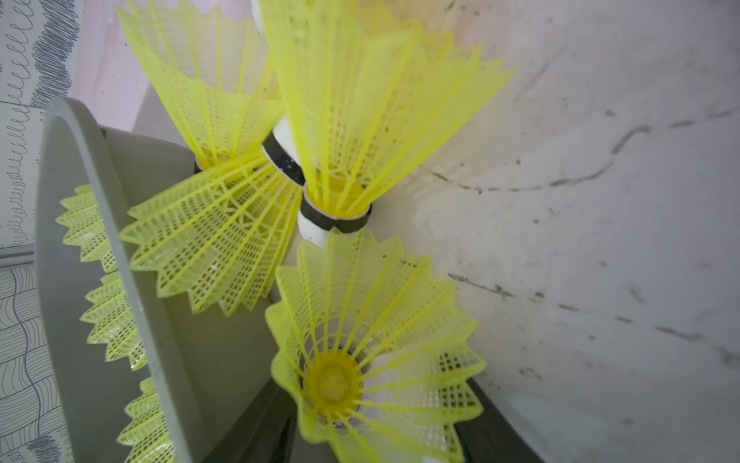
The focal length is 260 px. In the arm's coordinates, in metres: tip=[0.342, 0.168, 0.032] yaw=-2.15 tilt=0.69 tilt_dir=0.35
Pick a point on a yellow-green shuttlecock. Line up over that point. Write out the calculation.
Yellow-green shuttlecock: at (86, 235)
Spot straight below the gripper: (391, 352)
Gap right in the picture ~ -0.172 m
Gap up in the picture ~ 0.040 m
Picture right, in the arm's axes = (cos(yaw), sin(yaw)) = (cos(-2.15), sin(-2.15)) = (-0.547, -0.837)
Picture up, in the arm's axes = (-sin(yaw), cos(yaw)) = (0.837, -0.547)
Move = gap right * picture right + gap up * picture up = -0.172 * (-0.547, -0.837) + 0.040 * (0.837, -0.547) = (0.128, 0.122) m
Goal = tip + move = (0.342, 0.168) + (0.128, 0.122) = (0.470, 0.290) m
Distance to move = sqrt(0.128**2 + 0.122**2) = 0.177 m
Lined up already (within 0.02 m)? 0.177 >= 0.02, so no
